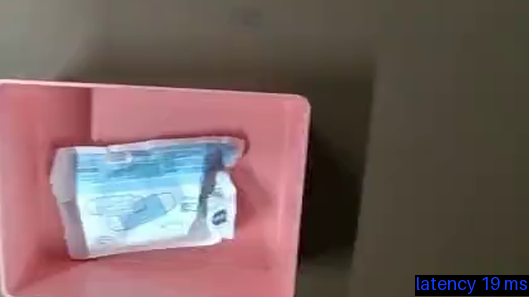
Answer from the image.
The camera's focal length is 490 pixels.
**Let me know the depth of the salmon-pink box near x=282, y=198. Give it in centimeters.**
52.8 centimeters

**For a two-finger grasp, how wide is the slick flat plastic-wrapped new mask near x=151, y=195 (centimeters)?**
11.8 centimeters

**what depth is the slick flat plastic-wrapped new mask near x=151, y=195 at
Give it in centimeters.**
50.7 centimeters

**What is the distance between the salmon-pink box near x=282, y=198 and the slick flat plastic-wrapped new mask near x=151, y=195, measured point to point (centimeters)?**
14.0 centimeters

